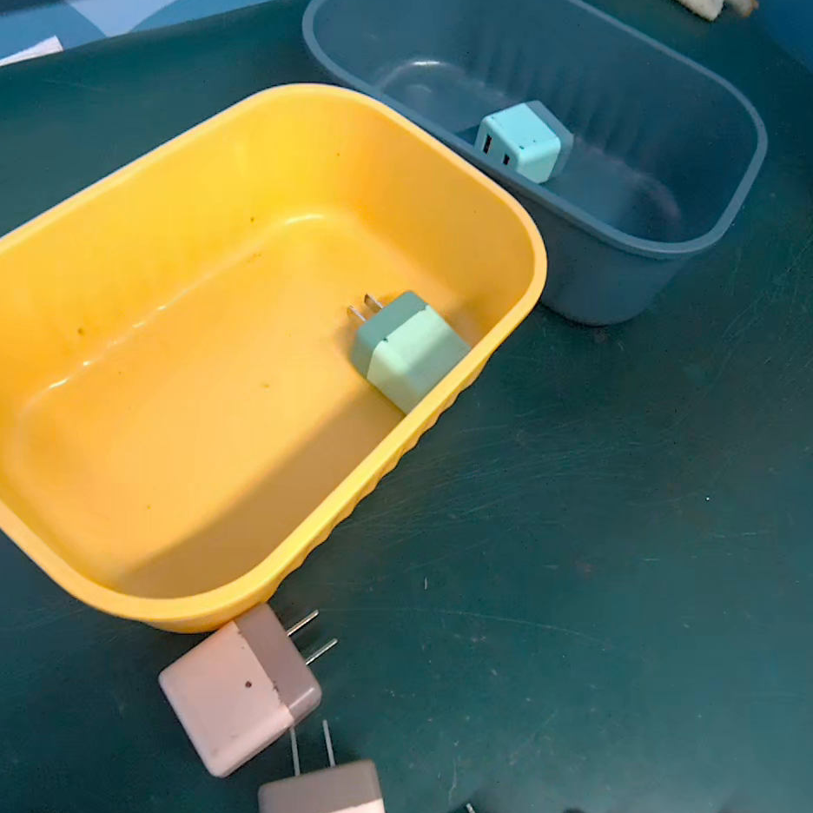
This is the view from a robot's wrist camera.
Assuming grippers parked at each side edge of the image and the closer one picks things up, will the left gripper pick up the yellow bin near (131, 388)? Yes.
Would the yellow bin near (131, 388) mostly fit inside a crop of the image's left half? Yes.
